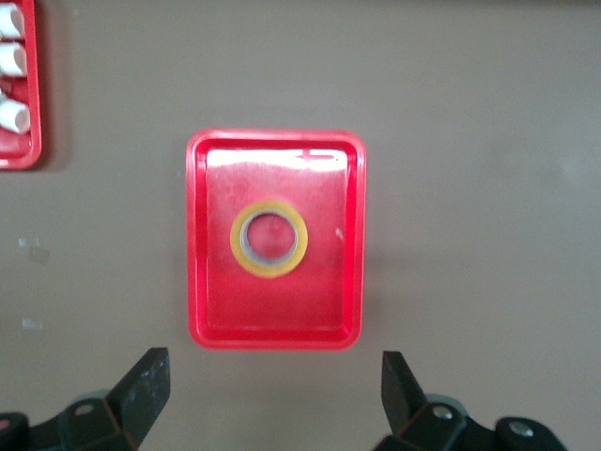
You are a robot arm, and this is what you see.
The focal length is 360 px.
Quick sanity check: the point at (568, 216) more than 130 centimeters out from the camera? Yes or no?
=> no
So how far away from us is the point at (229, 318) in this picture, in centimeters? Roughly is fine.
=> 58
What's the distance from my viewpoint to the tray located at (216, 310), in centimeters? Roughly is fine.
=> 58
Can you estimate how far the tray located at (216, 310) is from the point at (555, 276), in centimeters? Roughly is fine.
=> 56
Quick one: depth of the point at (330, 163), in centimeters? Roughly is fine.
=> 56
Tell me how far into the scene the point at (505, 187) sits, measured from the camera. (Unit: centimeters) Roughly is fine.
=> 58
Depth estimate for the point at (260, 324), please. (Unit: centimeters) Roughly is fine.
=> 59
Straight-line distance, the point at (229, 318) to the point at (568, 216), in centimeters? Roughly is fine.
=> 57
